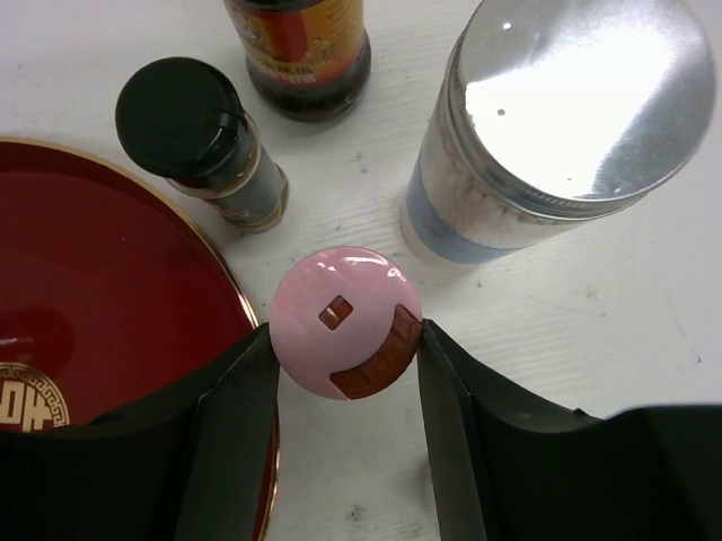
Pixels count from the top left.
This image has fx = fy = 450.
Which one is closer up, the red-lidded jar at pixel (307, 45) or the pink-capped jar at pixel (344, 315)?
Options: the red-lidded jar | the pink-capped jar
the pink-capped jar
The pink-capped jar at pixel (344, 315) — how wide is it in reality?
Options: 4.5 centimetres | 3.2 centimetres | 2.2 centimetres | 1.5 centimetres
4.5 centimetres
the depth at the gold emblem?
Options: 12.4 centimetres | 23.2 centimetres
23.2 centimetres
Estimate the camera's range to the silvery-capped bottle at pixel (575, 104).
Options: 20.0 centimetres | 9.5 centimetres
9.5 centimetres
